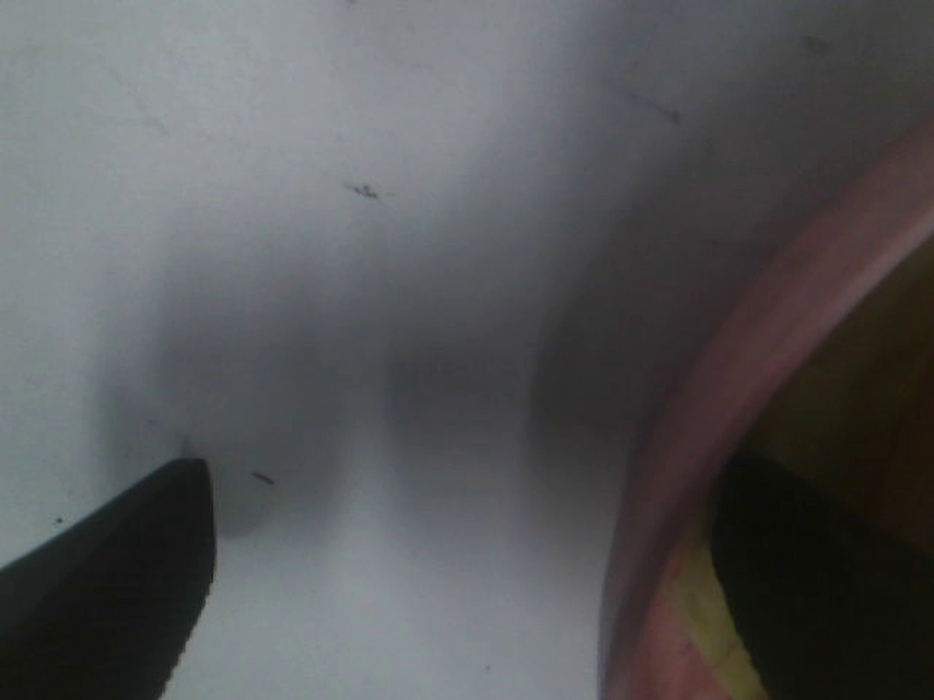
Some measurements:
Relative to the gripper, the sandwich seen at (869, 366) is on the right.
Relative to the gripper, the pink plate seen at (759, 379) is on the right.
In the gripper's camera frame, the direction toward the sandwich seen at (869, 366) is up.
In this camera frame, the fingers aim at the pink plate seen at (759, 379) once they move up.
